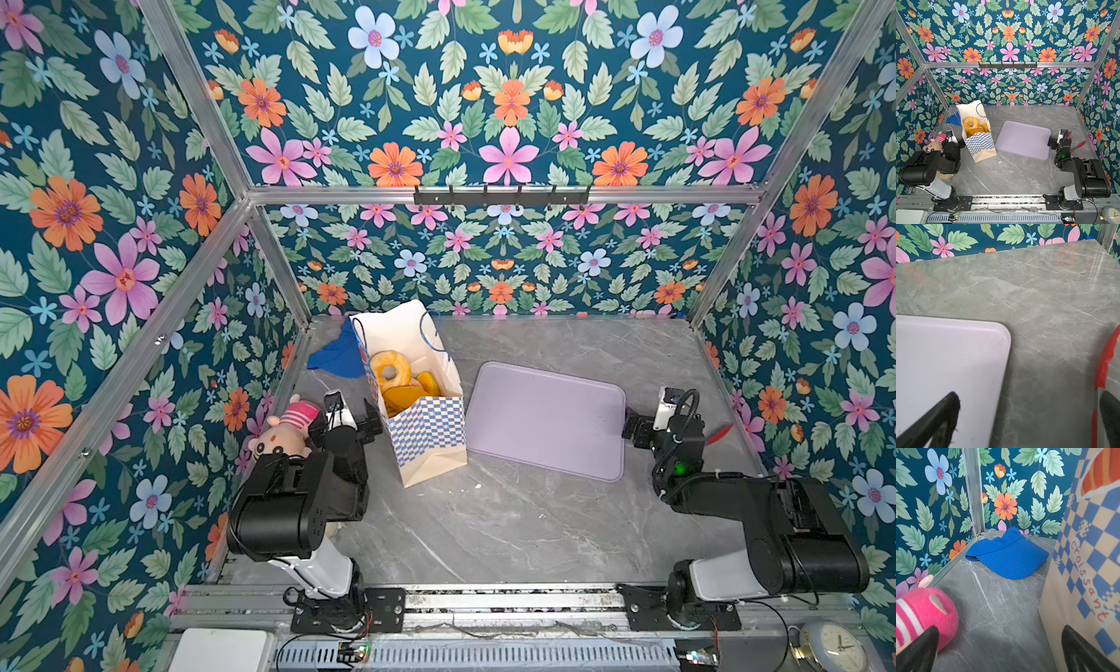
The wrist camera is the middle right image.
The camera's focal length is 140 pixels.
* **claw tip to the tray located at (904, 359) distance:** 7.8 in
